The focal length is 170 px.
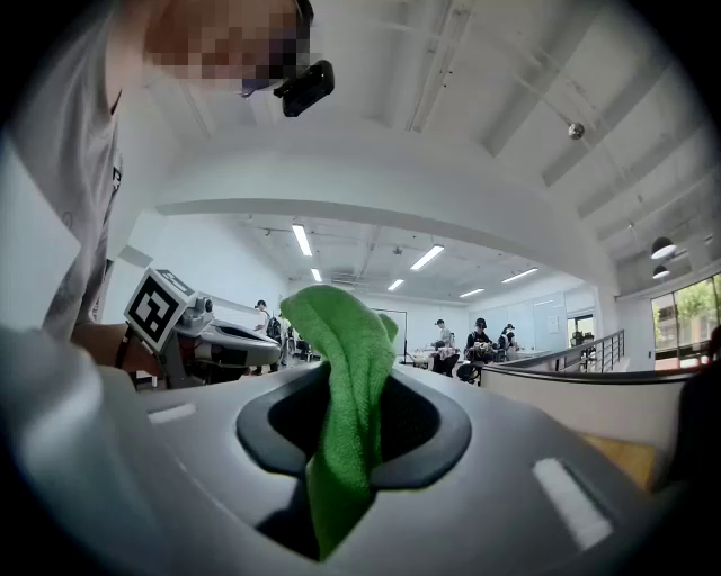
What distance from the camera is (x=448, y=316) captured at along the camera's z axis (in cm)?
609.3

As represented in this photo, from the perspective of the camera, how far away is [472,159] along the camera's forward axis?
1652 millimetres

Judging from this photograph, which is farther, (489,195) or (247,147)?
(489,195)

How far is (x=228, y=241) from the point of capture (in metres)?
2.959

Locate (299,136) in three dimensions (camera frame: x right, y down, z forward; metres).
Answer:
(-0.631, -1.514, 1.385)

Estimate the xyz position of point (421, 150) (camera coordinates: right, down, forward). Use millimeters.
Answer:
(686, -1462, 1537)

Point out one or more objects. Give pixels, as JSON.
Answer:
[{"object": "green cloth", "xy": [345, 370]}]

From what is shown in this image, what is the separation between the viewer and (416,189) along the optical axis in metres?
1.369

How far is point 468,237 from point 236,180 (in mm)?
2254

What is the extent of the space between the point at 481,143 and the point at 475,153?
0.416 metres

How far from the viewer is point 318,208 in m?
1.314

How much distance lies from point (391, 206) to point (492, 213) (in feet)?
3.802

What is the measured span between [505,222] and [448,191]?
0.741 meters

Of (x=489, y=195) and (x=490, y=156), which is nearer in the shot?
(x=489, y=195)

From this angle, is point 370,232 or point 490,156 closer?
point 490,156

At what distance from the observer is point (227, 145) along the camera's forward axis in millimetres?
1287

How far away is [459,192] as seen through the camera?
1.437m

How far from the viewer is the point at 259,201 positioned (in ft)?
4.007
